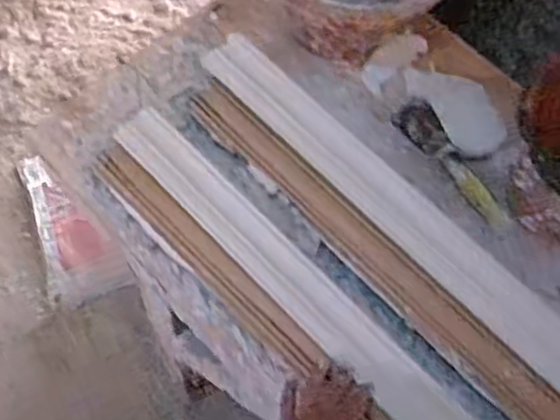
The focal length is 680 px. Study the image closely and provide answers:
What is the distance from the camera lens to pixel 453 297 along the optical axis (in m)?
0.860

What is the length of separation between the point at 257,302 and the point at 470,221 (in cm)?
33.8

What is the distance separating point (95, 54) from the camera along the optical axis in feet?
6.767

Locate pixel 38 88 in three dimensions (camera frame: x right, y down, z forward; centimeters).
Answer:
(-71.5, -35.9, 198.8)

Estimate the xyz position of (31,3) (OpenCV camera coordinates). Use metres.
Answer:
(-0.787, -0.651, 2.133)

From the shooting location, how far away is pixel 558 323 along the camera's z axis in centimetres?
85.8

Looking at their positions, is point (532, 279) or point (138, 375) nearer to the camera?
point (532, 279)

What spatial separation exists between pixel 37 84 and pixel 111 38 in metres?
0.276

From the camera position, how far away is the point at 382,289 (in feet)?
2.821

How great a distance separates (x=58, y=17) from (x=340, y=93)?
54.65 inches

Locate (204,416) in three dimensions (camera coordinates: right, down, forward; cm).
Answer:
(-17.7, 48.2, 155.6)

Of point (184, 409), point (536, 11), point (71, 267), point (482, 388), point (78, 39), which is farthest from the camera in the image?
point (78, 39)

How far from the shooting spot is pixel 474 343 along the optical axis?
2.777 feet

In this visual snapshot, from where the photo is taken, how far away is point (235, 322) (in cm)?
84.1

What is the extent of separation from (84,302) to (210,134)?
3.216 feet

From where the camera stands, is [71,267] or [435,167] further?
[71,267]

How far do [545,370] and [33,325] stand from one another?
4.156 ft

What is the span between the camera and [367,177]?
897mm

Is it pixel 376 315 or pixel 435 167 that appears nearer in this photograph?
pixel 376 315

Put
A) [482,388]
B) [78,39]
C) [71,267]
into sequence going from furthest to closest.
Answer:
[78,39] → [71,267] → [482,388]

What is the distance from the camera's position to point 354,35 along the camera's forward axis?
1006 mm

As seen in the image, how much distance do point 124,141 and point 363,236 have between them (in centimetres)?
33.1

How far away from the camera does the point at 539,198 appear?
942 millimetres
